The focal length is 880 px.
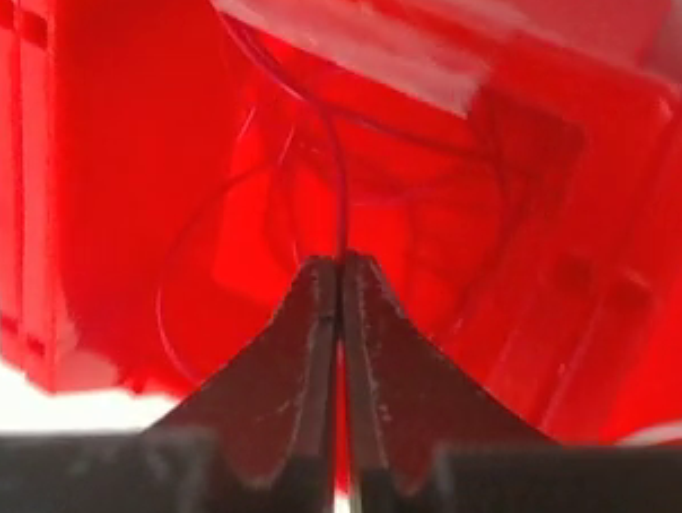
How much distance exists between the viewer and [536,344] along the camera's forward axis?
151 mm

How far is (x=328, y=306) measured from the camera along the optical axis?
4.69 inches

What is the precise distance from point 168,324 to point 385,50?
161mm

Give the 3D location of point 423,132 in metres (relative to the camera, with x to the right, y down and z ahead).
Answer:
(0.021, -0.032, 0.228)

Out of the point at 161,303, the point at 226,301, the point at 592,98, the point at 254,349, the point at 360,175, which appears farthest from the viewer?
the point at 226,301

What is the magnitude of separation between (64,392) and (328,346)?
0.514 ft

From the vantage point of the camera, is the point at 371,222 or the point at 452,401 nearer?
the point at 452,401

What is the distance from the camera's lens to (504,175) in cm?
22.3

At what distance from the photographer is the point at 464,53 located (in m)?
0.13

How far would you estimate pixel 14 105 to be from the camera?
183 mm

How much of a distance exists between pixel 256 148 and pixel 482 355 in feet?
0.38

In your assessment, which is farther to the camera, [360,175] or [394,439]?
[360,175]

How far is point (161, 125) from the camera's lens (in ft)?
0.72

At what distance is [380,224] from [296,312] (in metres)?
0.14

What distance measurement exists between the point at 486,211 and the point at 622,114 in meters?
0.11

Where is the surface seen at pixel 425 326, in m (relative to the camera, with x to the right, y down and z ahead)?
(0.025, 0.020, 0.261)

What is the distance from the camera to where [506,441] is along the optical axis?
3.11 inches

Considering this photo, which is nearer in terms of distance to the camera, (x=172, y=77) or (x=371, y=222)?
(x=172, y=77)

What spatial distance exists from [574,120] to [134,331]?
169mm

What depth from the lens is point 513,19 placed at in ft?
0.42

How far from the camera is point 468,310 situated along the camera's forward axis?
0.25m

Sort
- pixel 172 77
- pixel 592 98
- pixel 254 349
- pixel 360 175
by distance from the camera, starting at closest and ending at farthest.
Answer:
pixel 254 349
pixel 592 98
pixel 172 77
pixel 360 175

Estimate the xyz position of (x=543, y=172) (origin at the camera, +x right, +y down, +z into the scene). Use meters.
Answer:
(0.050, -0.021, 0.217)
